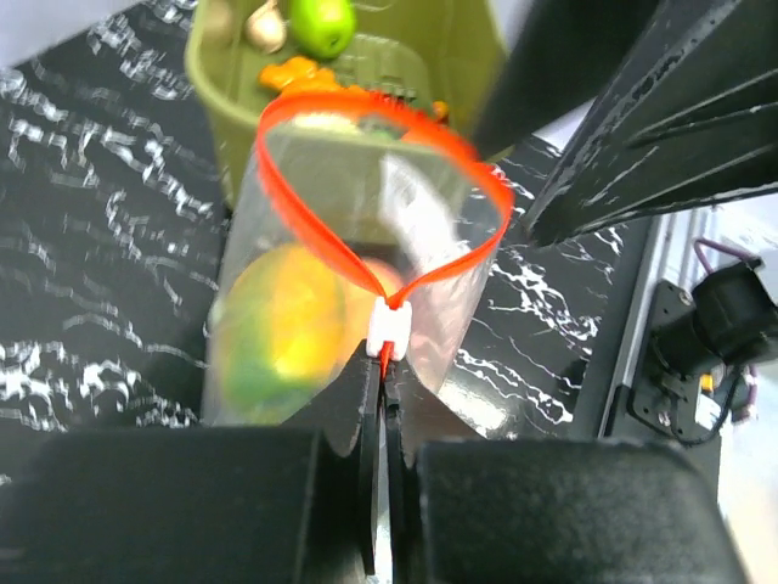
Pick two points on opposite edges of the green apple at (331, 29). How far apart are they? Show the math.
True size ~ 7.8 cm
Endpoints: (291, 29), (355, 29)
Apparent size = 355 - 291 = 64 px
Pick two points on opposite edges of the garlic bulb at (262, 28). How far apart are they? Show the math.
True size ~ 4.8 cm
Endpoints: (246, 35), (284, 21)
Apparent size = sqrt((284 - 246)**2 + (35 - 21)**2) = 40 px
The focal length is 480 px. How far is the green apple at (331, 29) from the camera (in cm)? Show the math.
Distance = focal length * true size / apparent size = 480 * 7.8 / 64 = 58.5 cm
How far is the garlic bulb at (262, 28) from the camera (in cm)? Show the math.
Distance = focal length * true size / apparent size = 480 * 4.8 / 40 = 57.6 cm
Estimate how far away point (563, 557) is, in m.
0.03
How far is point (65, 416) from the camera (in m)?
0.36
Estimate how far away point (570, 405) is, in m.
0.48
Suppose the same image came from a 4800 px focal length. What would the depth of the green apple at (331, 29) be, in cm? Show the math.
Distance = focal length * true size / apparent size = 4800 * 7.8 / 64 = 585.0 cm
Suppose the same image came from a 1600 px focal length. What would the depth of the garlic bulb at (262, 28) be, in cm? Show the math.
Distance = focal length * true size / apparent size = 1600 * 4.8 / 40 = 192.0 cm
